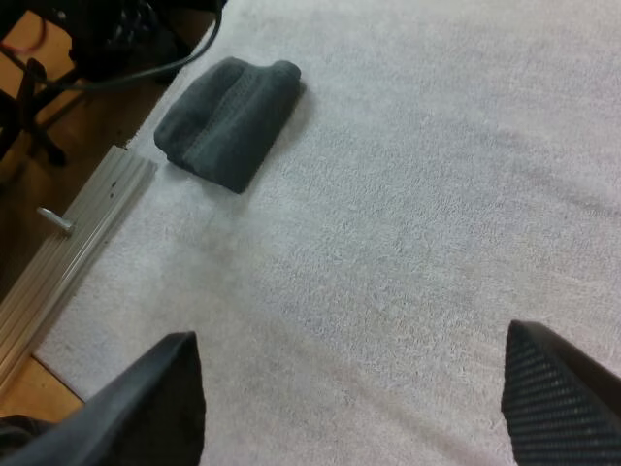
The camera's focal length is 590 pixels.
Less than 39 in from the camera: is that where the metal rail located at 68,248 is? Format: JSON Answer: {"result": true}
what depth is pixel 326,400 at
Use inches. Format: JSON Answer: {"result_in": 19.4}
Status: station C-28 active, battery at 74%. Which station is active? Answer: The active station is C-28.
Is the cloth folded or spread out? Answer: The cloth is folded.
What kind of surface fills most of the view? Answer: Most of the view is a pale grey, fabric-like surface.
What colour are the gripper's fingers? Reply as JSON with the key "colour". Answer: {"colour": "black"}
